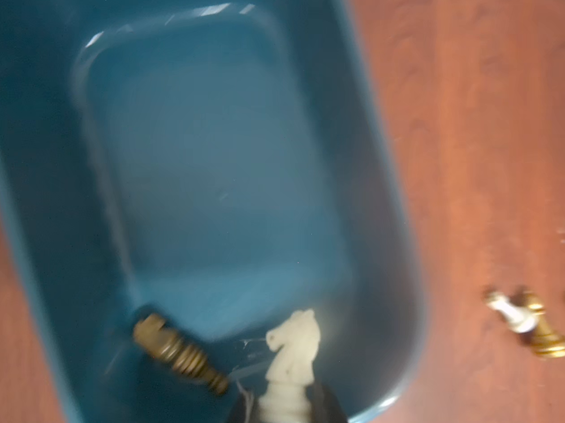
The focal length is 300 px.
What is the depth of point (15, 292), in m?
0.179
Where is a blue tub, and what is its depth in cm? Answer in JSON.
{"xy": [182, 141], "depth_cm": 19.0}
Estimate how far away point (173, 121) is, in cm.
18.9
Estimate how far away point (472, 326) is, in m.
0.221
